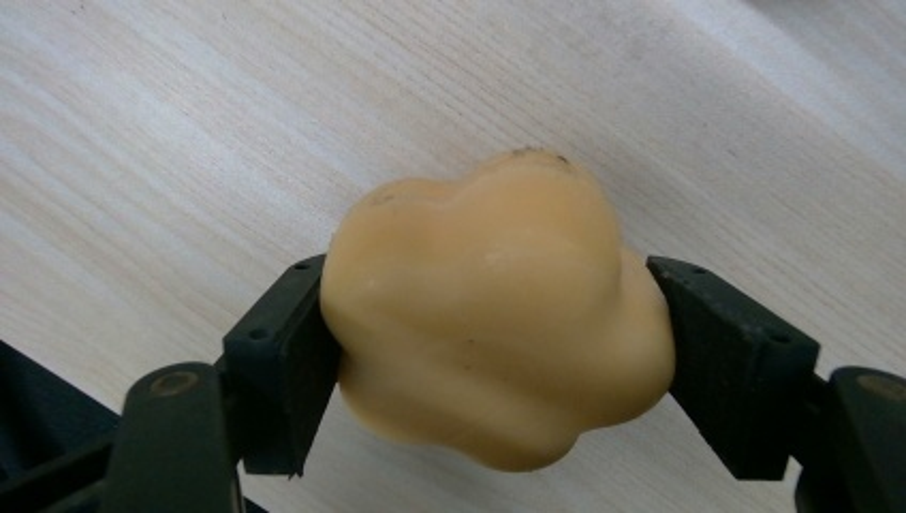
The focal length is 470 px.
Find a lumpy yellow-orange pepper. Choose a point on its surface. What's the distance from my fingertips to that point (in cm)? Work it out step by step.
Where the fingertips would meet: pixel (488, 291), depth ≈ 11.2 cm
Lumpy yellow-orange pepper: pixel (494, 306), depth ≈ 6.9 cm
Ahead = object depth - fingertip depth = 6.9 - 11.2 = -4.3 cm
Right of the fingertips ≈ -0.3 cm
Down from the fingertips ≈ -0.1 cm
Distance = sqrt(ahead^2 + right^2 + down^2) = sqrt((-4.3)^2 + (-0.3)^2 + (-0.1)^2) = 4.3 cm
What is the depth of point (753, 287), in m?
0.13
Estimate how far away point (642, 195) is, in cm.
12.3
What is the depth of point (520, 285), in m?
0.07
